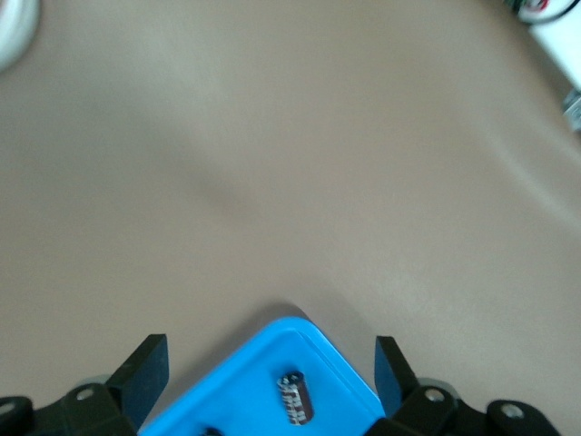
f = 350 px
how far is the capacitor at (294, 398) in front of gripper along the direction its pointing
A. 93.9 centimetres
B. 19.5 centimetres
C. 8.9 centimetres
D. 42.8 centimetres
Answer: B
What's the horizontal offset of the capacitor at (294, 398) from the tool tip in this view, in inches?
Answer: right by 0.4 inches
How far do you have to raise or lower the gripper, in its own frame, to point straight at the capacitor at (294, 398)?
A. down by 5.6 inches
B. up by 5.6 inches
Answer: A
